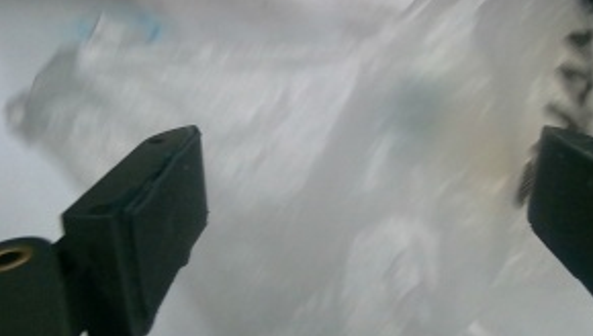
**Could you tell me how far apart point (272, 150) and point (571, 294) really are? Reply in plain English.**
Around 17.7 cm.

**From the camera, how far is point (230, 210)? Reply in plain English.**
It's roughly 22.1 cm from the lens.

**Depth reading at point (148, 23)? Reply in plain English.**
Estimated at 30.6 cm.

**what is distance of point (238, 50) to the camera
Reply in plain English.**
30.7 cm, roughly.

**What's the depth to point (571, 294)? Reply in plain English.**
Close to 22.6 cm.

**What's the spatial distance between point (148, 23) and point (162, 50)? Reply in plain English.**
About 3.1 cm.

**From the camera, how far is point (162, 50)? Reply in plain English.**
It's roughly 29.0 cm from the lens.

